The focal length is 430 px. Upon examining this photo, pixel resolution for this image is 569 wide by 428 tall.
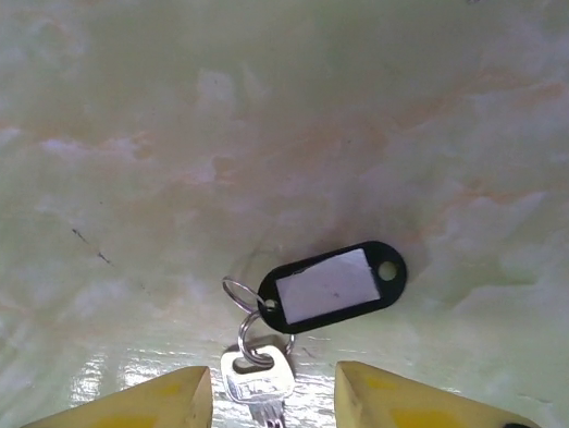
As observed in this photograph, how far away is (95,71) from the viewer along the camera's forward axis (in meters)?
0.143

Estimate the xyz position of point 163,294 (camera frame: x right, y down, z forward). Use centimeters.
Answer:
(-4.2, 2.8, 14.6)

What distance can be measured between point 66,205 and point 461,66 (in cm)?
14.0

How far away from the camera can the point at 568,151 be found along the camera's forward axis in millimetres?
133

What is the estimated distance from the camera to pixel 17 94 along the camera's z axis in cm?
14.6

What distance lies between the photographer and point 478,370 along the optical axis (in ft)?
0.456

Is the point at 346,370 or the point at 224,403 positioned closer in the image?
the point at 346,370

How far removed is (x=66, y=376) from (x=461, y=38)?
0.582ft

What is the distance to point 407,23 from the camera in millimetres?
134

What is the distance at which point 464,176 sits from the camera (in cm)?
13.6

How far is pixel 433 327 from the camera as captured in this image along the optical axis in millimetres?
139

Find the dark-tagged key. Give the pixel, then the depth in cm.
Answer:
(333, 286), 13.5 cm

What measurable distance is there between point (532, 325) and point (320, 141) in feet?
0.293

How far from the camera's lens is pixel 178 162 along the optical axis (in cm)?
14.3

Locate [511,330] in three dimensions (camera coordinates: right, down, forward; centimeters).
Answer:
(7.3, 3.7, 13.7)

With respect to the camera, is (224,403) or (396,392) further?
(224,403)

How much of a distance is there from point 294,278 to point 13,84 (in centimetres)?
12.0
